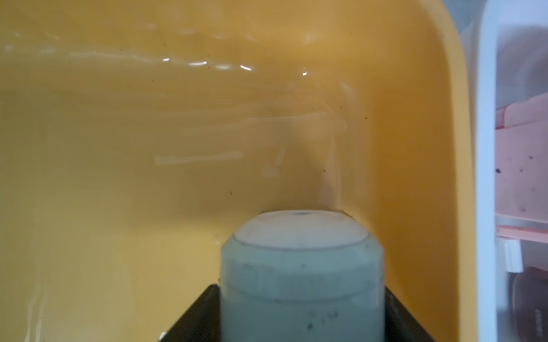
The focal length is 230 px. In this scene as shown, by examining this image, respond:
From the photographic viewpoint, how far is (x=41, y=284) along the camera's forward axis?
142 millimetres

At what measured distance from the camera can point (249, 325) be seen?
63mm

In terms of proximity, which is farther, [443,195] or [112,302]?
[112,302]

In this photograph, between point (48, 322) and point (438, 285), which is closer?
point (438, 285)

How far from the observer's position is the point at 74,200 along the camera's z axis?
143mm

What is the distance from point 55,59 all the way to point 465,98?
0.704 feet

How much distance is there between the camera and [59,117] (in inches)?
5.66

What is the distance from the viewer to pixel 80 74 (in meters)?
0.144

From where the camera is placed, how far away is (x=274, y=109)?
0.146 metres

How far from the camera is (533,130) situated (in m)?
0.108

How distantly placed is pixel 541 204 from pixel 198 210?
0.615 feet

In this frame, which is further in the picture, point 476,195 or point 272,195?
point 272,195

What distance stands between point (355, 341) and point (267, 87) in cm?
12.9

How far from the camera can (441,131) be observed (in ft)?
0.293

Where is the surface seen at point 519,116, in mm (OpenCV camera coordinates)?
(137, -29, 114)

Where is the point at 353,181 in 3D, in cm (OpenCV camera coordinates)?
(5.2, 0.7, 14.4)

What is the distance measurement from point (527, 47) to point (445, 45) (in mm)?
110

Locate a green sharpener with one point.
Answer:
(301, 276)
